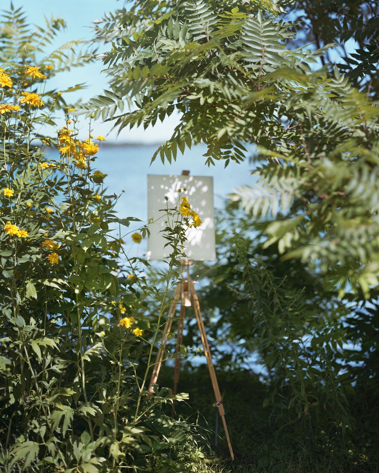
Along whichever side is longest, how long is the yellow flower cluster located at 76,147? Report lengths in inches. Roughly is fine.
about 12 in
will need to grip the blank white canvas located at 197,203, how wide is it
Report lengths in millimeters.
about 400 mm
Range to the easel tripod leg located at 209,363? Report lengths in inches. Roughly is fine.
about 135 in
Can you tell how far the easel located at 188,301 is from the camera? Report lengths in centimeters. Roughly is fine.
about 349 cm
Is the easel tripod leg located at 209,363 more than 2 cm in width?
yes
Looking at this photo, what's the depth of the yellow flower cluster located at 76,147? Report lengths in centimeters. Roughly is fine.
about 305 cm
